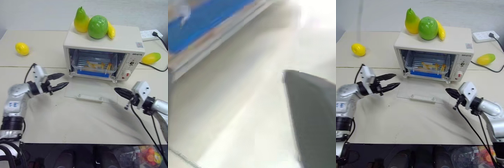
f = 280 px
### Can you tell how far the spot at pixel (290, 17) is from the camera? Report lengths in millimetres. Just the number.
341

### The spot at pixel (206, 143) — depth? Report lengths in millimetres. Just the number.
199

### How far does the camera sit from the spot at pixel (243, 82)? Report lengths in millimetres. Just the number.
249

### How much farther away does the spot at pixel (299, 55) sit than the spot at pixel (263, 152)? Report lengths in millimetres. Just the number.
88

